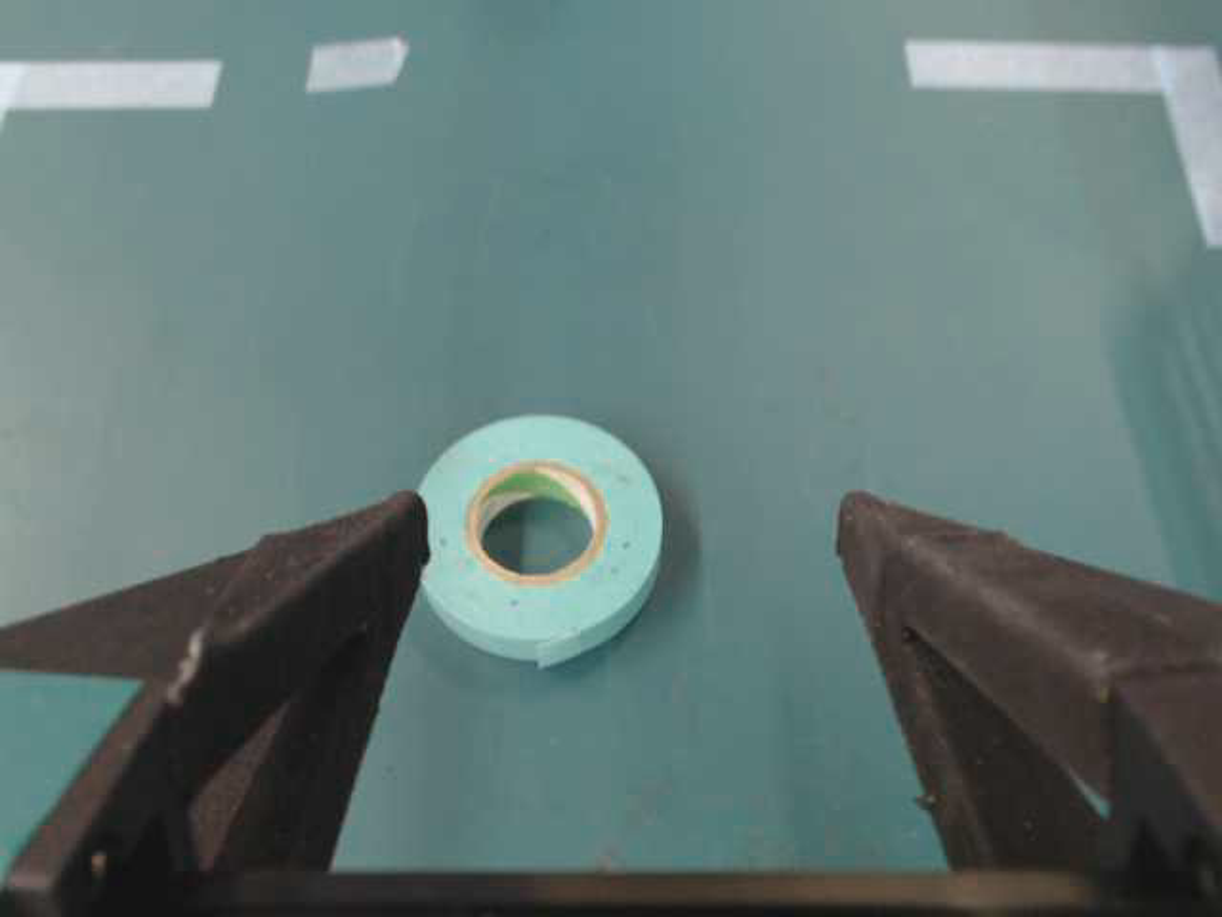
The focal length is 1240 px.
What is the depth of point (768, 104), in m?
0.34
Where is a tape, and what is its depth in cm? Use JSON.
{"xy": [545, 619], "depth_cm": 25.0}
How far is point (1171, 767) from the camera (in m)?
0.08
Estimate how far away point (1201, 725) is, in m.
0.08
